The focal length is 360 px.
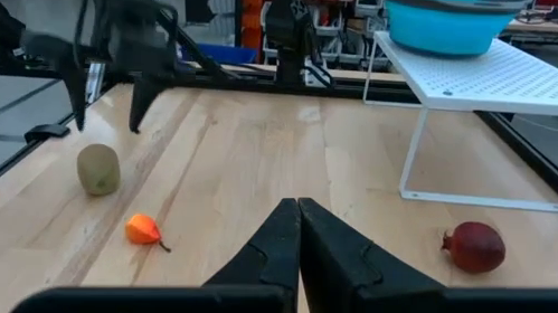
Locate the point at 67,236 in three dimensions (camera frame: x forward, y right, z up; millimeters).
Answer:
(363, -219, -83)

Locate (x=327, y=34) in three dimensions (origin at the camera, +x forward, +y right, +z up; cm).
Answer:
(218.4, 28.7, 73.8)

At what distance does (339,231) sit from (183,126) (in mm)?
541

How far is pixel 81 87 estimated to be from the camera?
365mm

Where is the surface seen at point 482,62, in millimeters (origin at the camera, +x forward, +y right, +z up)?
(515, 283, 132)

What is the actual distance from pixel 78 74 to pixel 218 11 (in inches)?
98.63

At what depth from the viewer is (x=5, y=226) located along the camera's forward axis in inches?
14.44

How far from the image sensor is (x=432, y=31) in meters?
0.491

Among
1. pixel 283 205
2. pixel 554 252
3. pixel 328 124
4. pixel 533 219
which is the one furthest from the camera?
pixel 328 124

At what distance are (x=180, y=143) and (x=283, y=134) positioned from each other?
16.4cm

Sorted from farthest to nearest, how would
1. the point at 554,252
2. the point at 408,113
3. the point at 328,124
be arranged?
the point at 408,113, the point at 328,124, the point at 554,252

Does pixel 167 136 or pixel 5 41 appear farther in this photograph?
pixel 5 41

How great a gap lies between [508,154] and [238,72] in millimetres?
521

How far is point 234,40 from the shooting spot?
2729 mm

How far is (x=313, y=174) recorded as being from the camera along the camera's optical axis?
49.3cm

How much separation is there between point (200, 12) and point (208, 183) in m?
4.107

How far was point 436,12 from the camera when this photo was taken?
468 mm

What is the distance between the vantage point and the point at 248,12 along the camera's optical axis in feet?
8.517

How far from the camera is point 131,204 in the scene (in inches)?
16.29

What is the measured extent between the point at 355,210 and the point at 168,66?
0.264 meters

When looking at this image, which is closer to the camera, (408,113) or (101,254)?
(101,254)

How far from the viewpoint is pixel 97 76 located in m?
0.673
